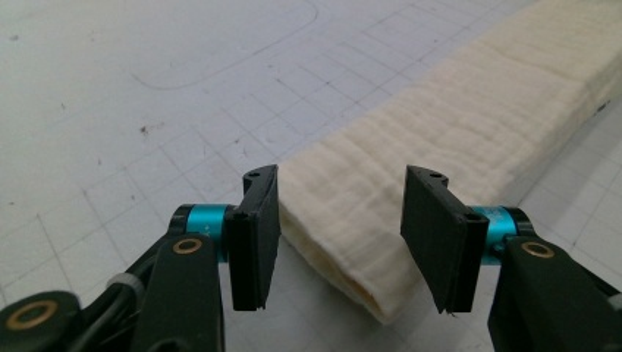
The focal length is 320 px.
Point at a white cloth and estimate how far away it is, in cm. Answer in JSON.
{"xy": [484, 119], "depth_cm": 14.4}
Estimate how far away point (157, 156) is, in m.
0.16
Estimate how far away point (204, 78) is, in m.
0.20
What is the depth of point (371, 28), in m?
0.23
